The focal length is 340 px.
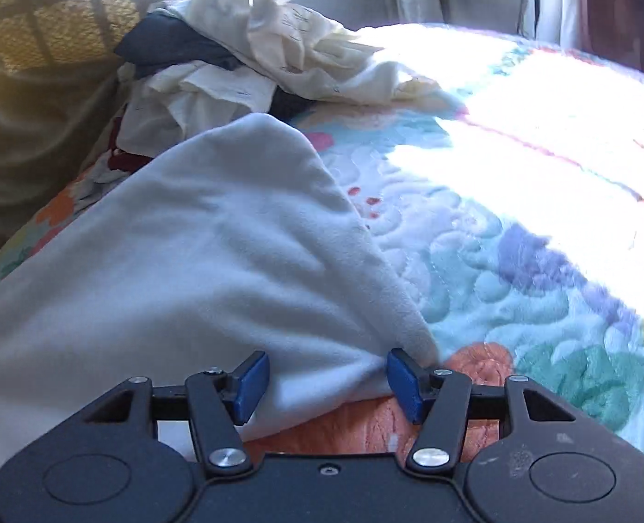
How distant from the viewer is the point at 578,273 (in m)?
0.161

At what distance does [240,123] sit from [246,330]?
5.94 inches

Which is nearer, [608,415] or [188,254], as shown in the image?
[608,415]

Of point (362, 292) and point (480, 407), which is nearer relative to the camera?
point (480, 407)

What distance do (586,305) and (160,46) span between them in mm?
507

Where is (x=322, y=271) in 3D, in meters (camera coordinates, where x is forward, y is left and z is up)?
(0.151, 0.000, -0.004)

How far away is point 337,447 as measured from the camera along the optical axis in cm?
13.4

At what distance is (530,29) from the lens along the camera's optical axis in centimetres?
85.4

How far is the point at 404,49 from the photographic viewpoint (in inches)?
22.46

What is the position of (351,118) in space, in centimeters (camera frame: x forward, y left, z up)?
(34.7, -3.1, 15.4)

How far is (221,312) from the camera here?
0.146m

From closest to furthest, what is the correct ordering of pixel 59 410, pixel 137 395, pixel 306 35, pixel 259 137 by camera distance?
pixel 137 395 < pixel 59 410 < pixel 259 137 < pixel 306 35

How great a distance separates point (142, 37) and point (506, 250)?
1.572ft

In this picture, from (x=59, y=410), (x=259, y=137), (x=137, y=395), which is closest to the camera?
(x=137, y=395)

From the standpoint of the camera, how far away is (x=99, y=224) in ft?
0.624

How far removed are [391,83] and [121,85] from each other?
0.551 meters

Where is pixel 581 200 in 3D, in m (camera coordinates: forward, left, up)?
(0.198, -0.189, 0.047)

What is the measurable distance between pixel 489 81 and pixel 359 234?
404 millimetres

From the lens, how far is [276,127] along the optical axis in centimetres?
21.3

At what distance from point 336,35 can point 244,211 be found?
0.344 metres

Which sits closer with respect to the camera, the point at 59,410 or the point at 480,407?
the point at 480,407

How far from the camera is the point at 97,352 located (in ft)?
0.469

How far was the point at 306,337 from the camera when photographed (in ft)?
0.462
